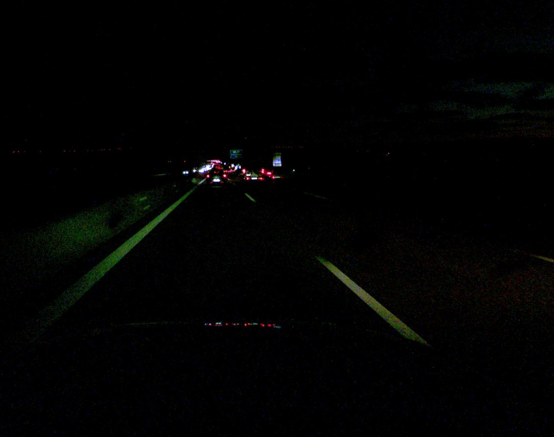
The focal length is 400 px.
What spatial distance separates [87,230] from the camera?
7.53 m

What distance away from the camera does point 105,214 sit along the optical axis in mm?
8891

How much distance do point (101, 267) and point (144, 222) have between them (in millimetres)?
5426

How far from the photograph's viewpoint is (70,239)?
664cm

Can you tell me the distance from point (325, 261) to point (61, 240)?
4.32m

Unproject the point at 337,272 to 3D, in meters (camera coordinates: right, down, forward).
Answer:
(0.84, 0.74, 6.15)

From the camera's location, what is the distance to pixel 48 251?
582cm

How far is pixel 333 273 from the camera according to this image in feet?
20.3

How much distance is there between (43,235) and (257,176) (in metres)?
32.3

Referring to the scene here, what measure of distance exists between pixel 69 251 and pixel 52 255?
55 centimetres

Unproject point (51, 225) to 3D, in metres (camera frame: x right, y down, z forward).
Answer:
(-3.56, 0.14, 5.95)

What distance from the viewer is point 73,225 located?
6.90 metres

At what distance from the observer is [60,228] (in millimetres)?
6186

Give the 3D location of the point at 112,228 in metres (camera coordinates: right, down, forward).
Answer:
(-3.81, 0.25, 8.94)

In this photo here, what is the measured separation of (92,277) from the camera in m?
5.50

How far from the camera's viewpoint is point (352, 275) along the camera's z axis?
237 inches
